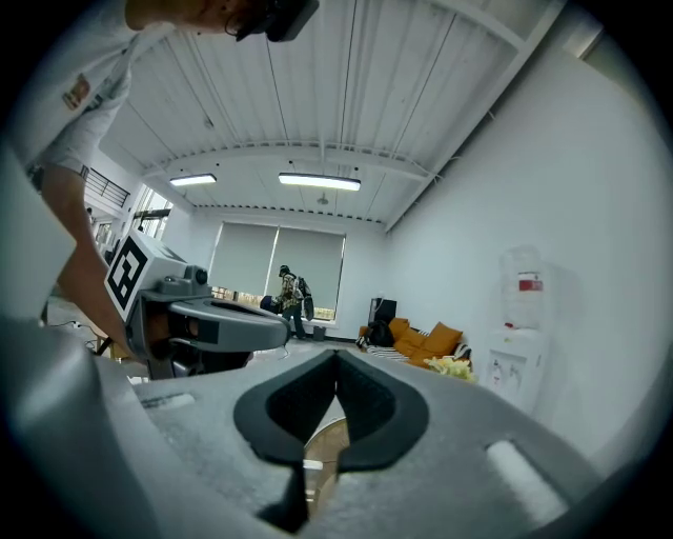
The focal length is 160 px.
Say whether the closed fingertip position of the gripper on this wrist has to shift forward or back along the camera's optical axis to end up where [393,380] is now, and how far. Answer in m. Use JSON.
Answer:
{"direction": "back", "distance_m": 0.037}

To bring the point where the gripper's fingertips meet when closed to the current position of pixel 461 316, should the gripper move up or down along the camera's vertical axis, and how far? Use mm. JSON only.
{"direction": "down", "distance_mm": 409}

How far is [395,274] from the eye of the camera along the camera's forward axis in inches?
125.71

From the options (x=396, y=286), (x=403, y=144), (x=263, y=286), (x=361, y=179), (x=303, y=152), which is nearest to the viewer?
(x=403, y=144)

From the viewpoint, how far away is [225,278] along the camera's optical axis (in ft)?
12.157

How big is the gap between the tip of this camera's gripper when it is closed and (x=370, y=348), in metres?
2.136

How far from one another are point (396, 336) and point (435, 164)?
2435 millimetres

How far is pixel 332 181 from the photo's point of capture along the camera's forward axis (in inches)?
82.73

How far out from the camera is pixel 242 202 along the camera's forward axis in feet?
11.689

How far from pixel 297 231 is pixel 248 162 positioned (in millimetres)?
2035

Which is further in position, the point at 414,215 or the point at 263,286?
the point at 263,286

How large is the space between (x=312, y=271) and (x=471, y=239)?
10.689 feet

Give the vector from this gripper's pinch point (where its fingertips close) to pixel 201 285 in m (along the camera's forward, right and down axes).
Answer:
(0.048, -0.156, -0.034)

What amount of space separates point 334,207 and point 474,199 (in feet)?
9.216

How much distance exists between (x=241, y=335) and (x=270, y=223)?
437.9 cm

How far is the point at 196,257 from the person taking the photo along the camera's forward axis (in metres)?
3.662

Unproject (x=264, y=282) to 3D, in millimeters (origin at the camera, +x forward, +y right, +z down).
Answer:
(3753, -1833, 317)

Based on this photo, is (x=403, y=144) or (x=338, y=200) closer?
(x=403, y=144)

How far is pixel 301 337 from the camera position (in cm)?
324.3

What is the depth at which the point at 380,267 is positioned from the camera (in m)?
3.808

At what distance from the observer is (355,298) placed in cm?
371.3

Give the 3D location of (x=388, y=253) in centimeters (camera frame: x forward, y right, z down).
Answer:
(381.3, 125.6, -41.6)

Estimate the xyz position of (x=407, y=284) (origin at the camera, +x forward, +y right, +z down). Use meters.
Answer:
(2.630, 1.214, 0.258)

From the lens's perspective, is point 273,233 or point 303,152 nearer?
point 303,152

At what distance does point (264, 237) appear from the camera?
3.926m

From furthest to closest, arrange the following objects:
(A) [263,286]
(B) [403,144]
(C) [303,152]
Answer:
(A) [263,286] > (C) [303,152] > (B) [403,144]

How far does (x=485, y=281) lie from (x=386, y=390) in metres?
1.628
